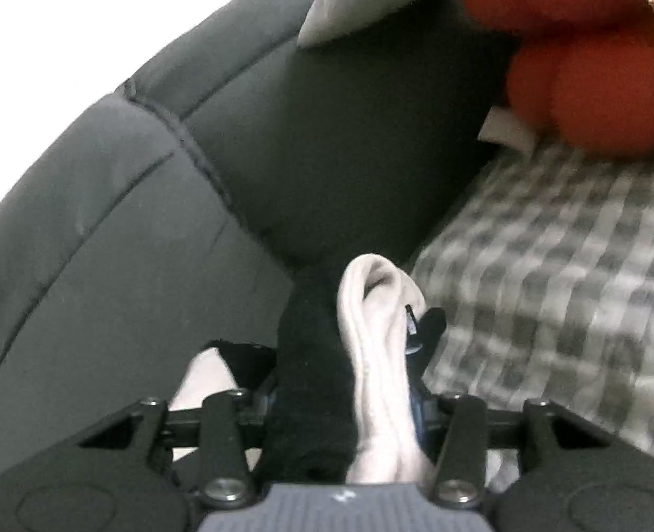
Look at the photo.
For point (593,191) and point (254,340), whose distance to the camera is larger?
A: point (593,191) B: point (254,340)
B
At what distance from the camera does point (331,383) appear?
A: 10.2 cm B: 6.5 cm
A
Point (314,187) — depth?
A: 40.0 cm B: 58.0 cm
A
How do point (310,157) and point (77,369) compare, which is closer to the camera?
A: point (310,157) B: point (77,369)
B
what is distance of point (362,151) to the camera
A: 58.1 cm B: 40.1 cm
B
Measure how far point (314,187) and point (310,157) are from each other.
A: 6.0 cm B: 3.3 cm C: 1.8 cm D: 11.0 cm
B
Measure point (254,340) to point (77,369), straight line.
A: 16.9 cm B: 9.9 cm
A
